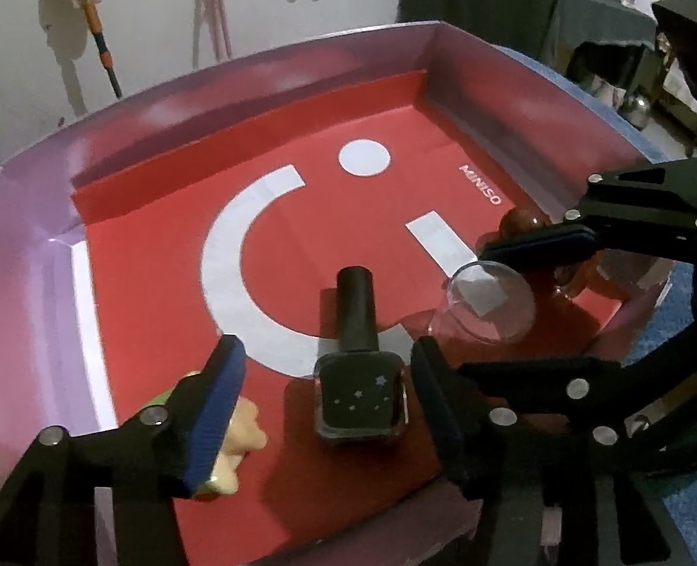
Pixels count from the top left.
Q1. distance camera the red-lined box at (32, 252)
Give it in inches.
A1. 6.1 in

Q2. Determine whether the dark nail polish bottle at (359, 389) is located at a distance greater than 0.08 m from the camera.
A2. yes

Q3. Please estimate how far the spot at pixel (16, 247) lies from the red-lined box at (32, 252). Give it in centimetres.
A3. 2.0 cm

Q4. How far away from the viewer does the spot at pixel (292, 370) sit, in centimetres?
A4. 15.2 cm

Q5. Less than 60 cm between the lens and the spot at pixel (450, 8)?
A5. no

